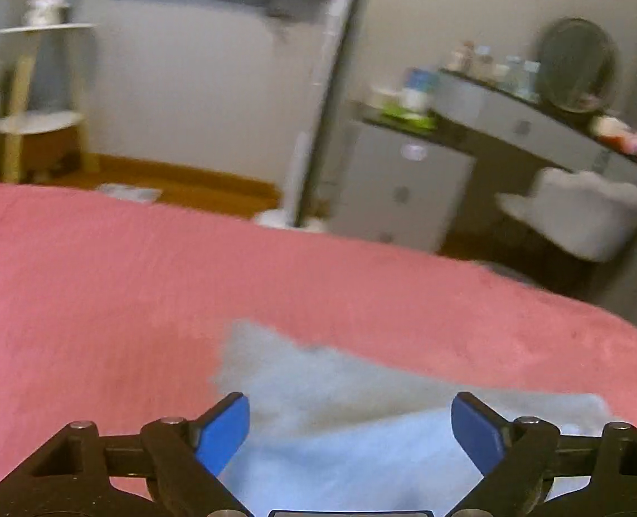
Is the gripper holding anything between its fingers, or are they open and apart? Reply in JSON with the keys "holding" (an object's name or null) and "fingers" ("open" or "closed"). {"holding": null, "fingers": "open"}
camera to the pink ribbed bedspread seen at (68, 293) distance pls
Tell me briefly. The pink ribbed bedspread seen at (68, 293) lies at roughly 32.9 cm from the camera.
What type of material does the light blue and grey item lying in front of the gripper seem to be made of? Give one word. Fabric
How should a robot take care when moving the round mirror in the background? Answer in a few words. Grip gently and keep it upright
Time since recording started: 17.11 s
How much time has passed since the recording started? 17.11 s
